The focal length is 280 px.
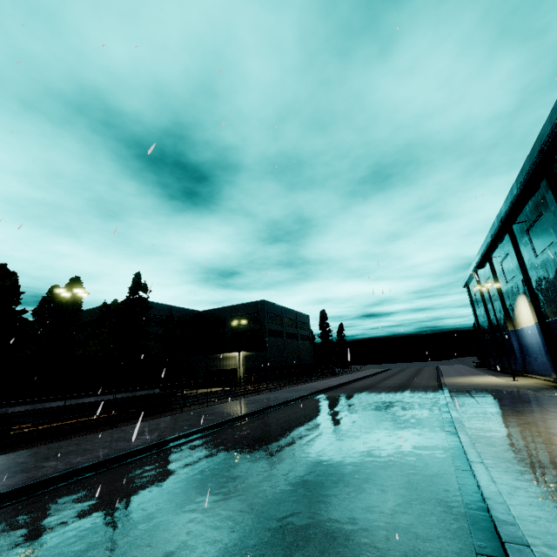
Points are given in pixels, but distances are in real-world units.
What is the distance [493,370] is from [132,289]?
182 feet

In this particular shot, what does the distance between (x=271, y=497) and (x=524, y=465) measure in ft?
21.2

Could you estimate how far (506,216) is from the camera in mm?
23812

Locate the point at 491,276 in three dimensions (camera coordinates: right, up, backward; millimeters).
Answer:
(27602, 282, -36125)

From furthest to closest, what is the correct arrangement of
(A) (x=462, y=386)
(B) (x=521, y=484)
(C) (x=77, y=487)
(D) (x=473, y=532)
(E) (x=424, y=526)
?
1. (A) (x=462, y=386)
2. (C) (x=77, y=487)
3. (B) (x=521, y=484)
4. (E) (x=424, y=526)
5. (D) (x=473, y=532)

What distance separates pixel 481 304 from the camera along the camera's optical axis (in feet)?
146

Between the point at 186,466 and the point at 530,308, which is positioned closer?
the point at 186,466

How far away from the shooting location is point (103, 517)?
6402 millimetres

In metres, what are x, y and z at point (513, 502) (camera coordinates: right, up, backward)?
(4.55, -4.33, -5.38)

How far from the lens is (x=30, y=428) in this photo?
1706cm

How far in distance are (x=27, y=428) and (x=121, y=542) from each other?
17.3 metres

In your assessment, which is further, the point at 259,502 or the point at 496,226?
the point at 496,226

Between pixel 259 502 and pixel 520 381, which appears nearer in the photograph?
pixel 259 502

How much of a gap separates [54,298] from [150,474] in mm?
48479

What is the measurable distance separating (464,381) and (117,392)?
3114 cm

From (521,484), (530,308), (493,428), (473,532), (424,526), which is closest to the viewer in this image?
(473,532)

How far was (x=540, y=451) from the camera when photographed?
26.1 ft

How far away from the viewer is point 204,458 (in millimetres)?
10227

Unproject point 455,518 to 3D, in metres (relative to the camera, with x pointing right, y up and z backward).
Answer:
(3.48, -4.71, -5.47)

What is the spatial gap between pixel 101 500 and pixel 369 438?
933 cm

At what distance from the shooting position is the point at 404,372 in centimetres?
5822

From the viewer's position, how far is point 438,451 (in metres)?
9.32

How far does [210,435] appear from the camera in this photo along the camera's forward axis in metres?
13.7
